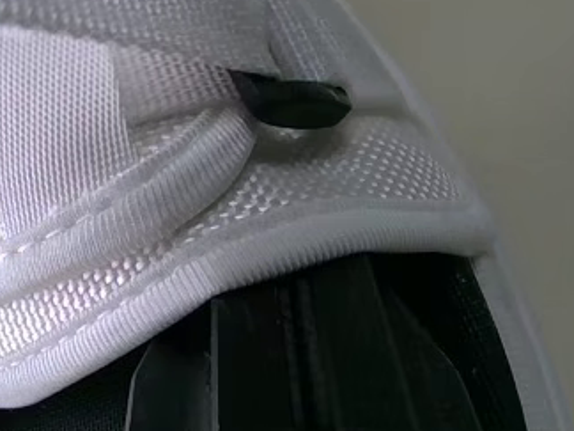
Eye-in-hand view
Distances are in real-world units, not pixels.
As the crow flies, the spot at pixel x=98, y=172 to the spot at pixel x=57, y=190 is 5 mm.
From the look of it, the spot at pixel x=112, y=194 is 69 mm from the camera.
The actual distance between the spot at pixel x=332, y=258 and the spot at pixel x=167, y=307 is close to 17 mm.
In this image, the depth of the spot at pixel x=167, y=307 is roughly 67 mm.
